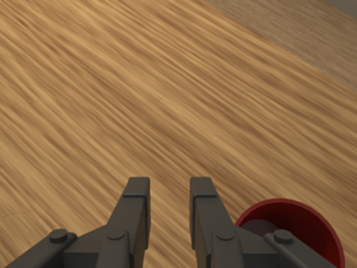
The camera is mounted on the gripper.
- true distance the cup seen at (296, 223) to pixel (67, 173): 9.6in.
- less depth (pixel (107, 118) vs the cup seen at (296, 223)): The cup seen at (296, 223).
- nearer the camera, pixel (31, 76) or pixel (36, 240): Pixel (36, 240).
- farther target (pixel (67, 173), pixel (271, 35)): Pixel (271, 35).
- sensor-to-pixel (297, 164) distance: 12.6in.
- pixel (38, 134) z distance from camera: 13.8in.
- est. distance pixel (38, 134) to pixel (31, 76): 3.2in.
